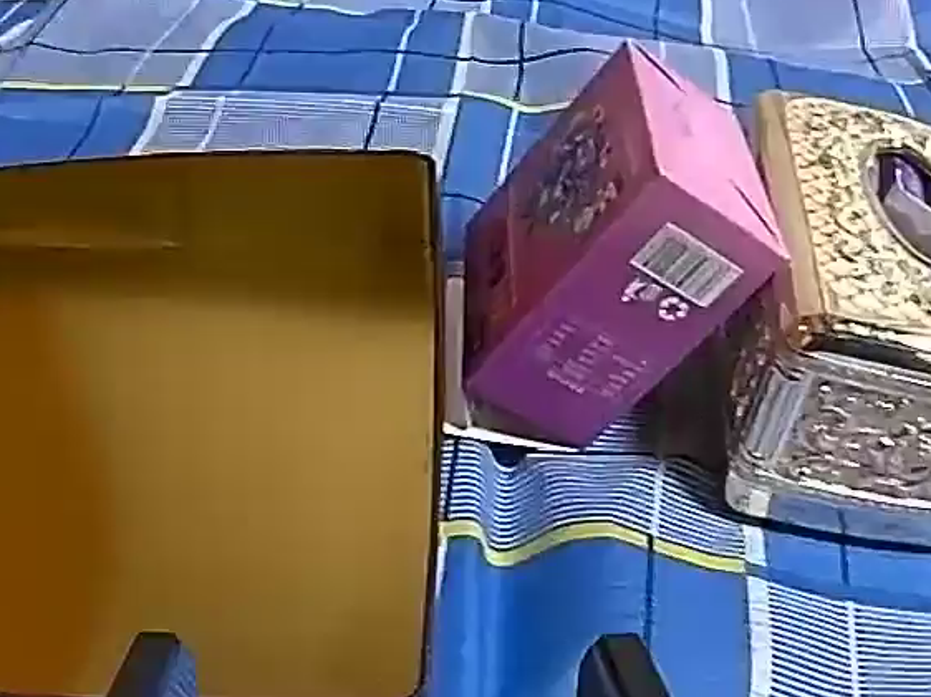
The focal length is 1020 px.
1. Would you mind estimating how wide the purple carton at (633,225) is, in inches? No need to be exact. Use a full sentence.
For the purple carton at (633,225), the width is 6in.
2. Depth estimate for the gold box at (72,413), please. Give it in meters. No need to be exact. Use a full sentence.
The gold box at (72,413) appears at a camera distance of 0.42m.
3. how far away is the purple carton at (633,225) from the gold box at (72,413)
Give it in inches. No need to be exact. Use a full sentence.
The real-world distance between the gold box at (72,413) and the purple carton at (633,225) is approximately 10in.
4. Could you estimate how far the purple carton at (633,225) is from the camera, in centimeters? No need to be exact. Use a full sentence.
The z-distance from the camera to the purple carton at (633,225) is 32cm.
